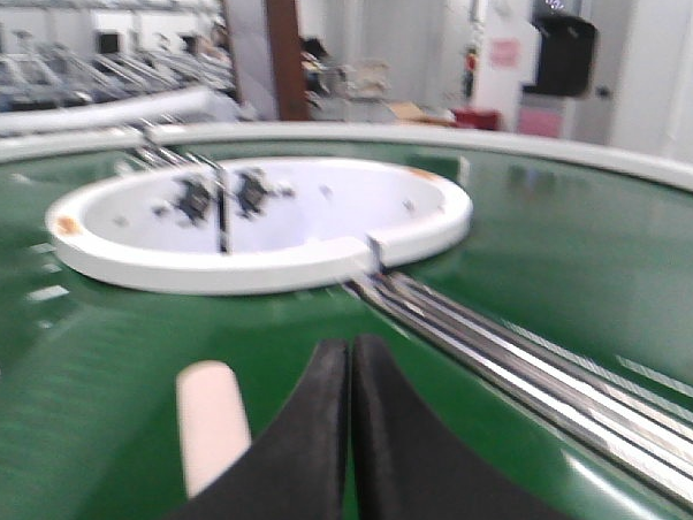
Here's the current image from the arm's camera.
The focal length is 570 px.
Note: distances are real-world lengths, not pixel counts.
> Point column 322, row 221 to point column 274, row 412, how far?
around 76.4 centimeters
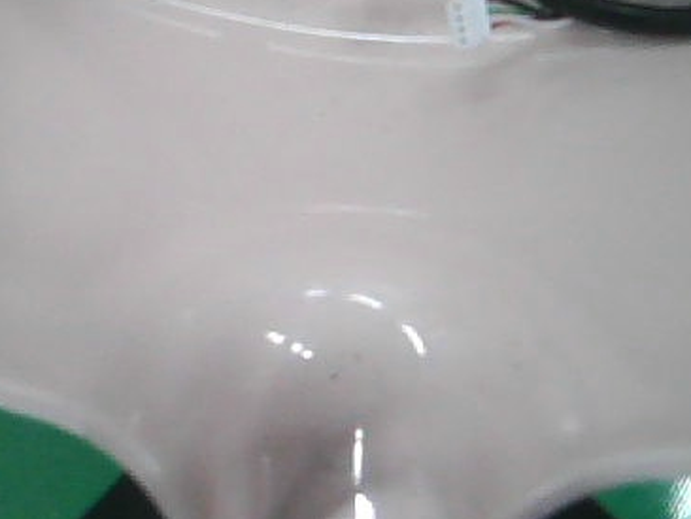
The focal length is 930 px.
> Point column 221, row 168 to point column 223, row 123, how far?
around 0.6 centimeters
